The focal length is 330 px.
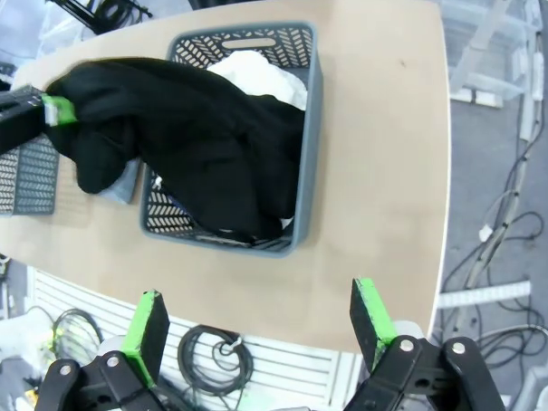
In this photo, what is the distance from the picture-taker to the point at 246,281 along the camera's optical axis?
0.513 metres

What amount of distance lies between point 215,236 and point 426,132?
34.0 centimetres

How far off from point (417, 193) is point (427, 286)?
13.8 cm

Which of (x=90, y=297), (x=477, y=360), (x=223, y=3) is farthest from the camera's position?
(x=90, y=297)

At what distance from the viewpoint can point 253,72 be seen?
394 millimetres

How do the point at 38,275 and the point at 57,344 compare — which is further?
the point at 38,275

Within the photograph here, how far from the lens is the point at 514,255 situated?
113.3 cm

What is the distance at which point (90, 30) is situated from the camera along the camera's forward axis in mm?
1810

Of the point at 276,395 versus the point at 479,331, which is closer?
the point at 276,395

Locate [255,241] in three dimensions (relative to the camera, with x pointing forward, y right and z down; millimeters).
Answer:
(440, -24, 48)

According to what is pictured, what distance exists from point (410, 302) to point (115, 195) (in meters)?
0.534

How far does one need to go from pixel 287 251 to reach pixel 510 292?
4.248 ft

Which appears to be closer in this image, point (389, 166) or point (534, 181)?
point (389, 166)

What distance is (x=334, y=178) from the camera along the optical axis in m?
0.486

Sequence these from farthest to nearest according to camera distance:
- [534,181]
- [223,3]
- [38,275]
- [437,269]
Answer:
[534,181] > [38,275] > [223,3] > [437,269]

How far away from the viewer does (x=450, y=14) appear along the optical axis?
117.2cm

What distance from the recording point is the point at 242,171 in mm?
349

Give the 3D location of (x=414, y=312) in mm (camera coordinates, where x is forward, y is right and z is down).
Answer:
(439, 207, 158)

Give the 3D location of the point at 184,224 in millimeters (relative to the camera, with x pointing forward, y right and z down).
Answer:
(511, -143, 31)

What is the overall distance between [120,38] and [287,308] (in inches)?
26.85

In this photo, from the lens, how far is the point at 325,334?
0.473m

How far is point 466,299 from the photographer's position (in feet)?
3.871

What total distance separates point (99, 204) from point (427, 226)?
0.607 m
